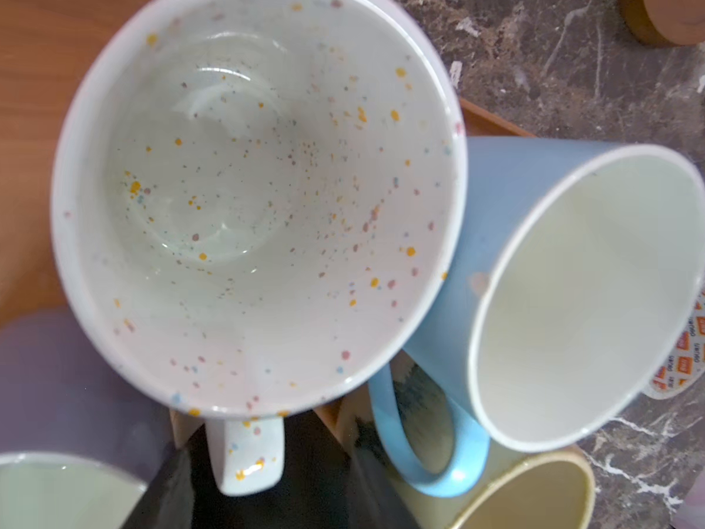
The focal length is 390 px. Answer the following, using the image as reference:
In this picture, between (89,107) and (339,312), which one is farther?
(339,312)

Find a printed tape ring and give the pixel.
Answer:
(695, 347)

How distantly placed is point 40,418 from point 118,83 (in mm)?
84

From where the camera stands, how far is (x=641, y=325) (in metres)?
0.148

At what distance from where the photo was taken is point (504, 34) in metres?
0.212

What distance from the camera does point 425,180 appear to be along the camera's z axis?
0.101m

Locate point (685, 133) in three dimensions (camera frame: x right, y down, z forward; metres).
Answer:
(0.209, -0.081, 0.305)

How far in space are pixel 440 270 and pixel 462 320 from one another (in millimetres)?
13

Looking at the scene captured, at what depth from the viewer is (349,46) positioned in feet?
0.283

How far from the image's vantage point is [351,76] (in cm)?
9.7

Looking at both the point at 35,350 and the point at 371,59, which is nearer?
the point at 371,59

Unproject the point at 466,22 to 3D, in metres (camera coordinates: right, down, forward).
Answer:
(0.052, -0.108, 0.199)

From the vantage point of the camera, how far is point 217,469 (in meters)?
0.106

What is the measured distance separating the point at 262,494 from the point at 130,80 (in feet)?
0.355

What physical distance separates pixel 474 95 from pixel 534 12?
0.155 feet

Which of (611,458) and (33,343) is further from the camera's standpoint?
(611,458)

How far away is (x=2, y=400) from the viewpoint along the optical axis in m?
0.091

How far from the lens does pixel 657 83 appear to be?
276mm
